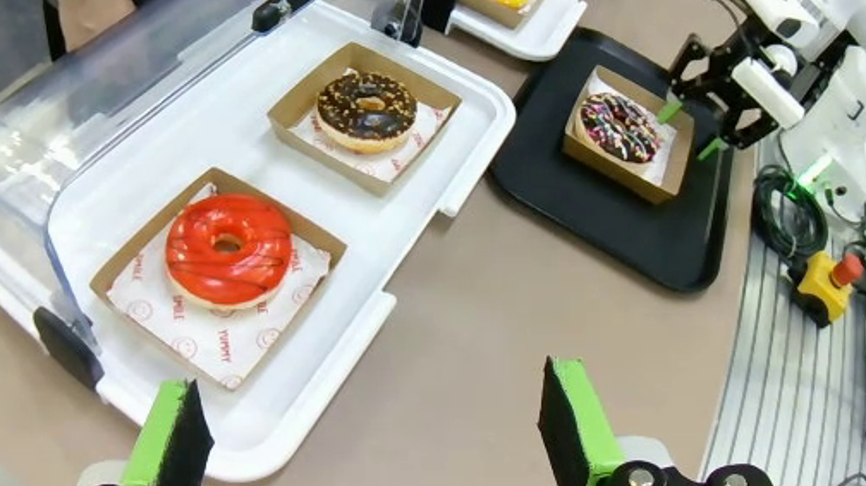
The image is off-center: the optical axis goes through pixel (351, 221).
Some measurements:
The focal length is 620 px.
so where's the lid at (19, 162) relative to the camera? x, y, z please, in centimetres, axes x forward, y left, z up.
(31.2, 18.5, 3.3)

